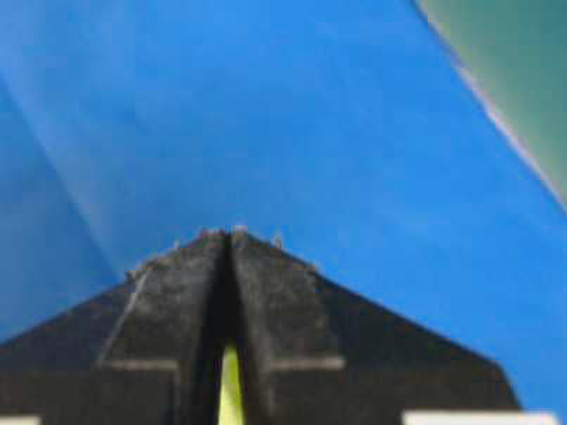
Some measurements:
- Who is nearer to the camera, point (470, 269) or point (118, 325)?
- point (118, 325)
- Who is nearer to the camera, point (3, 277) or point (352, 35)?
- point (3, 277)
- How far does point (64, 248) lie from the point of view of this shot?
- 13.2 inches
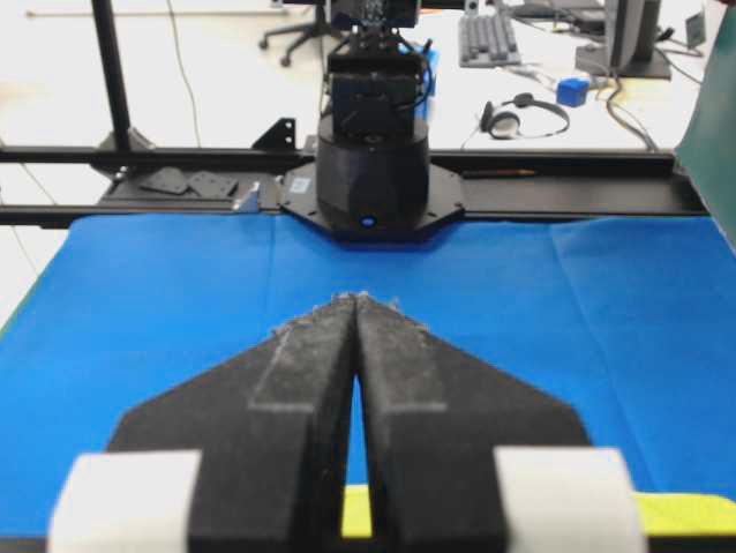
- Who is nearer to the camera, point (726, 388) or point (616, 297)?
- point (726, 388)
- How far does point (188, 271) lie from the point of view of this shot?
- 28.2 inches
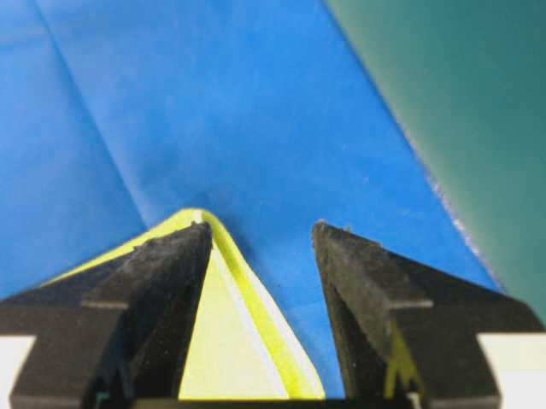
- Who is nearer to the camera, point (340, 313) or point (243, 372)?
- point (340, 313)
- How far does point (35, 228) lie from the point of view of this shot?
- 11.9 inches
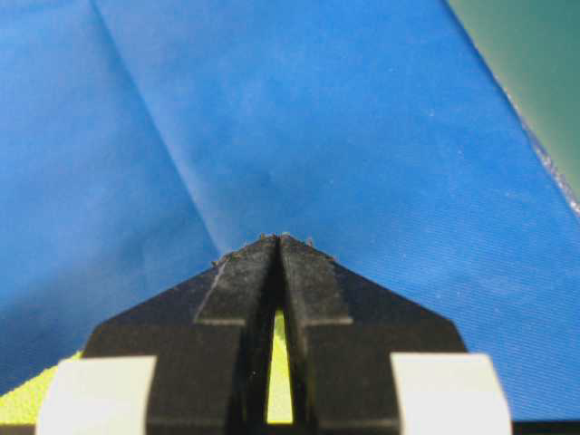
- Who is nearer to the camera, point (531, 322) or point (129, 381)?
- point (129, 381)
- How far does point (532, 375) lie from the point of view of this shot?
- 10.3 inches
